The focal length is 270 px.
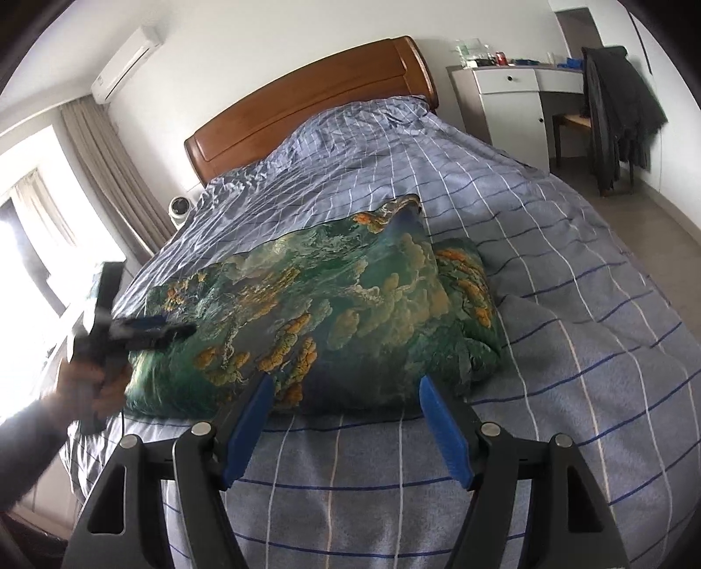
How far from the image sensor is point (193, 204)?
78.04 inches

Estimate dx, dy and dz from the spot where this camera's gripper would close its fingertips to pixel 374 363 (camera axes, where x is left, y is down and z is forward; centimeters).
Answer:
(-1.7, 0.3, 4.4)

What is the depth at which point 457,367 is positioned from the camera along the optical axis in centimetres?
16.2

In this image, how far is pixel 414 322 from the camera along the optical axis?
17.9cm

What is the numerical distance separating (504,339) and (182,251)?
0.985m

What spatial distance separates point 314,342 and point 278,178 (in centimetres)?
107.5

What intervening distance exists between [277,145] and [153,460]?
6.100 ft

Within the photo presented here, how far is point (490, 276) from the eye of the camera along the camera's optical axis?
251 millimetres

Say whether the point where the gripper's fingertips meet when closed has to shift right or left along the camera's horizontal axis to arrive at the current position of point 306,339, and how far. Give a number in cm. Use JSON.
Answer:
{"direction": "left", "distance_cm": 3.0}

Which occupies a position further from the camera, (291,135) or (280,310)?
(291,135)

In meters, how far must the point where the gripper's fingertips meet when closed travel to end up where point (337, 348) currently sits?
0.054

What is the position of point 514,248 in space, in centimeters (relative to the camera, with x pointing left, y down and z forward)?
(-19.2, -6.1, 26.1)

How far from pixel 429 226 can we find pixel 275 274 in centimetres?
22.9

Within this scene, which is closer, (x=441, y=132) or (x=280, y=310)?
(x=280, y=310)

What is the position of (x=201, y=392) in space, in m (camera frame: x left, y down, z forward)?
(0.133, 0.083, 0.212)

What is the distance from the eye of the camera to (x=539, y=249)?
240 mm

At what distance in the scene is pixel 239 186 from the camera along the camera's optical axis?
130.0 centimetres

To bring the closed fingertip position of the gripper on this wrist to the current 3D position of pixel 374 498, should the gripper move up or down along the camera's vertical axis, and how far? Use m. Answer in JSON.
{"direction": "down", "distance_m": 0.093}

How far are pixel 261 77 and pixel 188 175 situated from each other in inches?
43.07

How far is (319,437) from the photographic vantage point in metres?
0.195

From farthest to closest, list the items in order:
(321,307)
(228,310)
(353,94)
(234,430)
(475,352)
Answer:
(353,94)
(228,310)
(321,307)
(475,352)
(234,430)

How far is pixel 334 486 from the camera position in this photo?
15.8cm

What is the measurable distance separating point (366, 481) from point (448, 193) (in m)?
0.430

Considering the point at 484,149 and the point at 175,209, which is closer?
the point at 484,149

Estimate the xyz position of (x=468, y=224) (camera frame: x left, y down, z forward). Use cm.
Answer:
(-16.8, -10.7, 33.4)

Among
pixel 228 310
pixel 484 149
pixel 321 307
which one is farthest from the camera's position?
pixel 484 149

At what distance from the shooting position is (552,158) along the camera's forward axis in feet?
4.258
